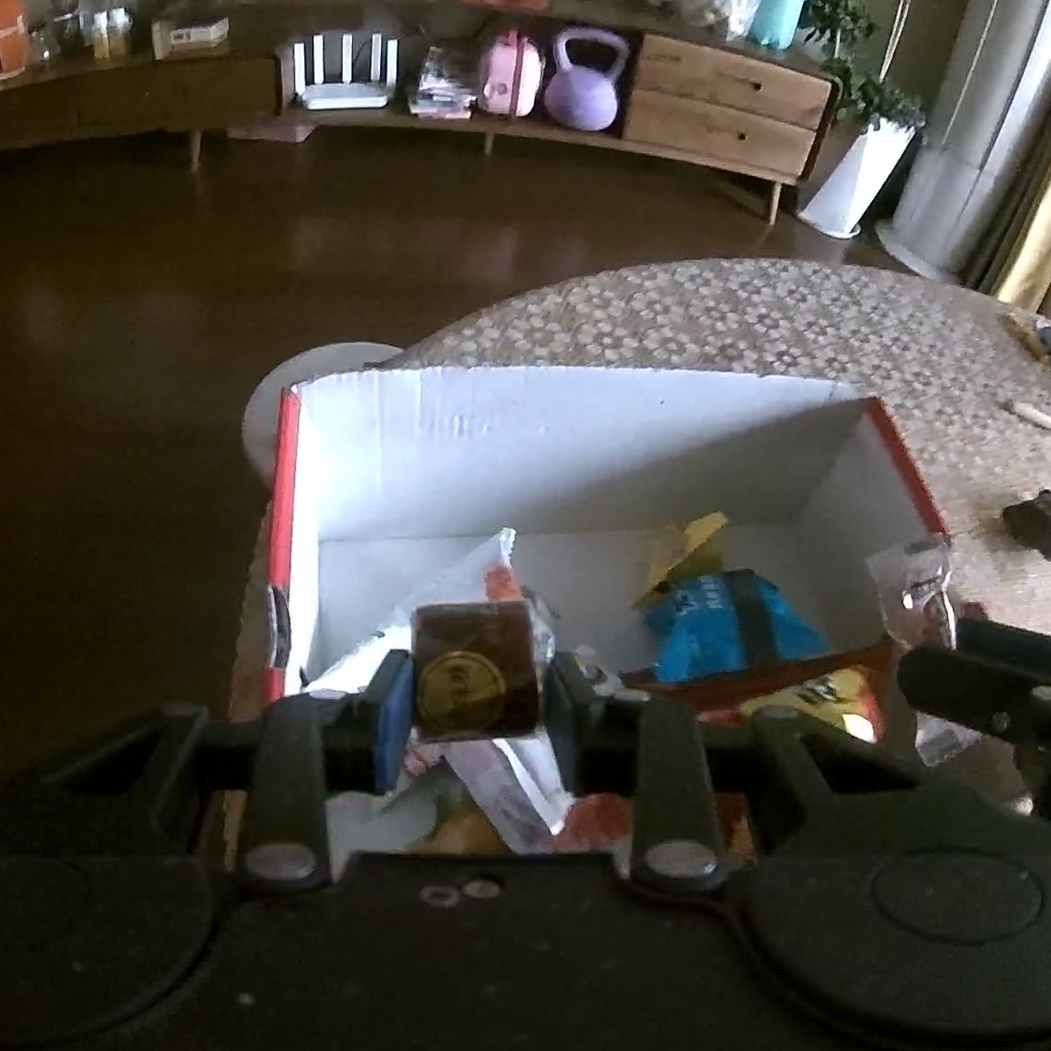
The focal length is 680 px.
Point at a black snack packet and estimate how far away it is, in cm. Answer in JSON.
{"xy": [1042, 520], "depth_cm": 38.1}
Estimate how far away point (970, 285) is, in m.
1.536
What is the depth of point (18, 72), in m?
1.297
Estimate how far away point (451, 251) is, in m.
1.409
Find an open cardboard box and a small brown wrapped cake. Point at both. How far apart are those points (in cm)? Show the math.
Open cardboard box: pixel (572, 424), depth ≈ 30.2 cm
Small brown wrapped cake: pixel (474, 671), depth ≈ 12.9 cm
Difference in the image plane ≈ 8.1 cm
Depth difference = 30.2 - 12.9 = 17.3 cm
Total distance = √(difference in the image plane² + depth difference²) = √(8.1² + 17.3²) = 19.1 cm
